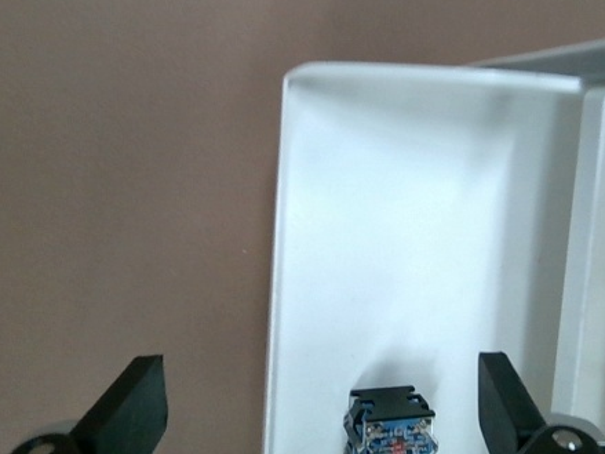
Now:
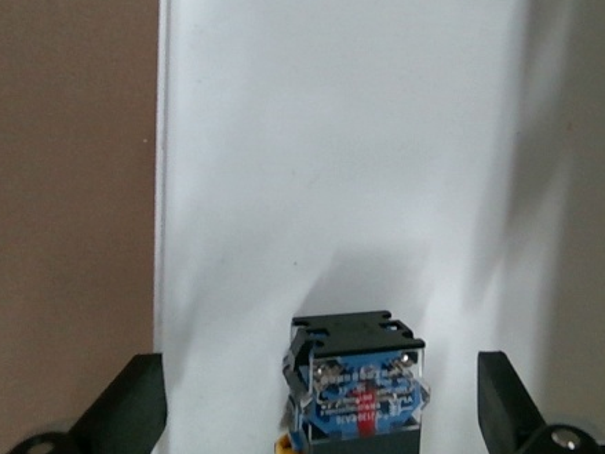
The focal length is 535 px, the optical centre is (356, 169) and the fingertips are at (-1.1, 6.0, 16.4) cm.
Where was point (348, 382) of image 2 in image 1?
[386, 437]
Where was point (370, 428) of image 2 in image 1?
out of view
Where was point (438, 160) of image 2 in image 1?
[446, 290]
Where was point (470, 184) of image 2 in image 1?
[467, 304]
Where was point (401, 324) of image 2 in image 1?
[421, 398]
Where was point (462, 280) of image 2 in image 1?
[461, 369]
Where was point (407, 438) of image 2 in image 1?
out of view
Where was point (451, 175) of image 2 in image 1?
[454, 300]
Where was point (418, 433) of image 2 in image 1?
out of view
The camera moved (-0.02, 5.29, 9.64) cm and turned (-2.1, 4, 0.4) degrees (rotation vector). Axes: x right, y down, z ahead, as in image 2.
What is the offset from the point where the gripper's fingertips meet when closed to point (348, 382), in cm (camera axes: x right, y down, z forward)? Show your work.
In image 1: (386, 437)
Lens distortion: small, but there's too little parallax to triangulate reliably
Estimated depth ≈ 14.4 cm
Right of the camera = (x - centre x) · depth / focal length = (348 - 356) · 14.4 / 535 = -0.2 cm
Down from the camera = (y - centre y) · depth / focal length = (382 - 169) · 14.4 / 535 = 5.7 cm
Offset = (right, down, depth) - fingertips = (-0.2, 5.7, 14.4) - (-1.1, 6.0, 16.4) = (0.9, -0.3, -2.0) cm
Between the fingers? yes
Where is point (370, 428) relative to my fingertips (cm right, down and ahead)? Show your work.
In image 1: out of view, so can't triangulate
Estimated depth ≈ 14.6 cm
Right of the camera = (x - centre x) · depth / focal length = (370 - 356) · 14.6 / 535 = 0.4 cm
Down from the camera = (y - centre y) · depth / focal length = (428 - 169) · 14.6 / 535 = 7.1 cm
Offset = (right, down, depth) - fingertips = (0.4, 7.1, 14.6) - (-1.1, 6.0, 16.4) = (1.5, 1.1, -1.8) cm
Between the fingers? yes
